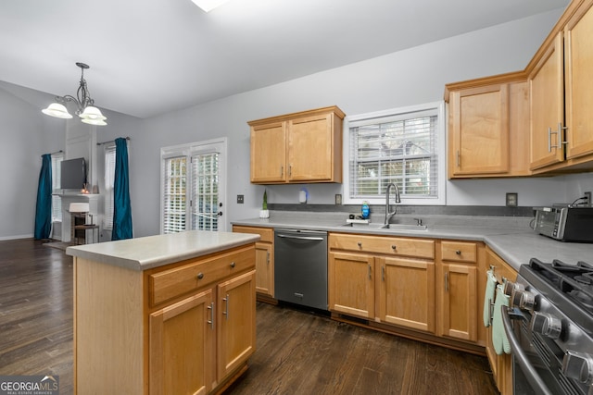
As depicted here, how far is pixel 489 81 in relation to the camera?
2.04 metres

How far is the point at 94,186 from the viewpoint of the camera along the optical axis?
591cm

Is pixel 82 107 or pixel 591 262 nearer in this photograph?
pixel 591 262

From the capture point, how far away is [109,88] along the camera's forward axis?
370 centimetres

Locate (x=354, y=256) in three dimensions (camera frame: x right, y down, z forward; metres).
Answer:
(0.51, 0.52, 2.28)

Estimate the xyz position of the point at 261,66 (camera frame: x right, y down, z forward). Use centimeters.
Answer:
(-41, -155, 303)

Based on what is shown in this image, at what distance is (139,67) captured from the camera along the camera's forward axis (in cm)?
310

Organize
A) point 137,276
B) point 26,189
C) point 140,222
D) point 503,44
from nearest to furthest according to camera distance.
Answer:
point 137,276 < point 503,44 < point 140,222 < point 26,189

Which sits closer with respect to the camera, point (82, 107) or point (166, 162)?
point (82, 107)

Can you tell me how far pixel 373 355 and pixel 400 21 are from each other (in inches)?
109

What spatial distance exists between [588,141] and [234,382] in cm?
234

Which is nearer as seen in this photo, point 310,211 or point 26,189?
point 310,211

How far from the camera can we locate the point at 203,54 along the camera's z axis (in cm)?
280

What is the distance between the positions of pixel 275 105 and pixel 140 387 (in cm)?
317

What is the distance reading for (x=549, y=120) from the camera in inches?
64.0

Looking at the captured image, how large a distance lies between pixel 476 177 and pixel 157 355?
2.49 metres

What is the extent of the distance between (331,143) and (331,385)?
2.07m

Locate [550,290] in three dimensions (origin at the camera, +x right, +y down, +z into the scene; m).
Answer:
(0.80, 0.29, 0.81)

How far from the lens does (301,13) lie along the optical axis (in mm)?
2172

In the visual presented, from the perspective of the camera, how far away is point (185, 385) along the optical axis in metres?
1.24

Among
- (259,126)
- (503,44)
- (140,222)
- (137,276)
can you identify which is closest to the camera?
(137,276)

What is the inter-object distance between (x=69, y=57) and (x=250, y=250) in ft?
10.4

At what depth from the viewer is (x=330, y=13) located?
2174 millimetres
